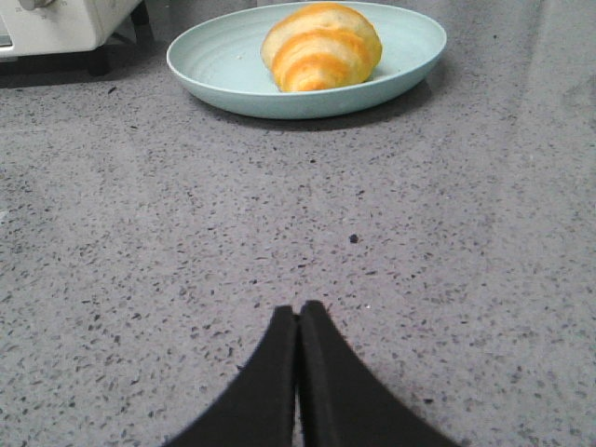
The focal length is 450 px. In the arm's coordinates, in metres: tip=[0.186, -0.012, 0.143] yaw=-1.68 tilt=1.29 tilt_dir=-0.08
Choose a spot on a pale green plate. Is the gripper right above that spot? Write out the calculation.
Pale green plate: at (224, 75)
Going straight down, the gripper lands at: (316, 414)
Gap right in the image ~ -0.058 m
Gap up in the image ~ 0.273 m
Image right, in the arm's axes = (cos(yaw), sin(yaw)) = (cos(-1.68), sin(-1.68)) = (-0.109, -0.994)
Image up, in the arm's axes = (-sin(yaw), cos(yaw)) = (0.994, -0.109)
Move = gap right * image right + gap up * image up = -0.058 * (-0.109, -0.994) + 0.273 * (0.994, -0.109) = (0.278, 0.028) m
New position = tip + move = (0.186, -0.012) + (0.278, 0.028) = (0.464, 0.016) m
Distance to move = sqrt(0.278**2 + 0.028**2) = 0.279 m
Lined up (within 0.02 m)? 0.279 >= 0.02, so no
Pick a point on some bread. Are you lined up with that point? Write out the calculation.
Bread: at (321, 45)
Going straight down, the gripper lands at: (316, 414)
Gap right in the image ~ 0.017 m
Gap up in the image ~ 0.220 m
Image right, in the arm's axes = (cos(yaw), sin(yaw)) = (cos(-1.68), sin(-1.68)) = (-0.109, -0.994)
Image up, in the arm's axes = (-sin(yaw), cos(yaw)) = (0.994, -0.109)
Move = gap right * image right + gap up * image up = 0.017 * (-0.109, -0.994) + 0.220 * (0.994, -0.109) = (0.217, -0.041) m
New position = tip + move = (0.186, -0.012) + (0.217, -0.041) = (0.403, -0.053) m
Distance to move = sqrt(0.217**2 + (-0.041)**2) = 0.221 m
Lined up (within 0.02 m)? 0.221 >= 0.02, so no
